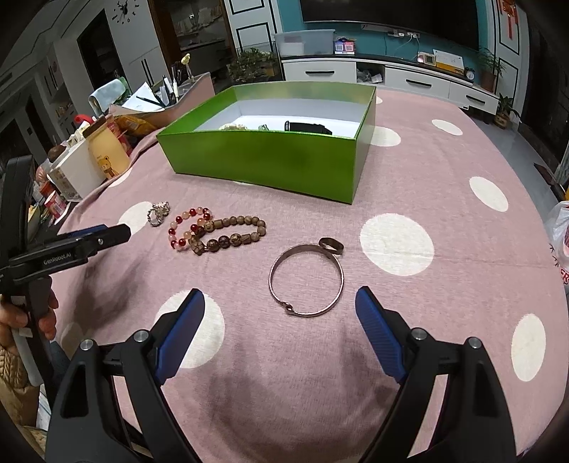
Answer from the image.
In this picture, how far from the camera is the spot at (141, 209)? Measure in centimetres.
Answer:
Roughly 27.4 centimetres from the viewpoint.
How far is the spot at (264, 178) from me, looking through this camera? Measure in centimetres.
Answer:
Looks like 24.1 centimetres.
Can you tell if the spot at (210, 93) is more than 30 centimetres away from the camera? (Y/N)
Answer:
Y
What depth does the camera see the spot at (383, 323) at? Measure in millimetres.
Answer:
81 millimetres or so.
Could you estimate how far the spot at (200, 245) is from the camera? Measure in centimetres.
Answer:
20.4 centimetres.
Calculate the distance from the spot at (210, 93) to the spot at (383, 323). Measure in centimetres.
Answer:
I get 65.2 centimetres.
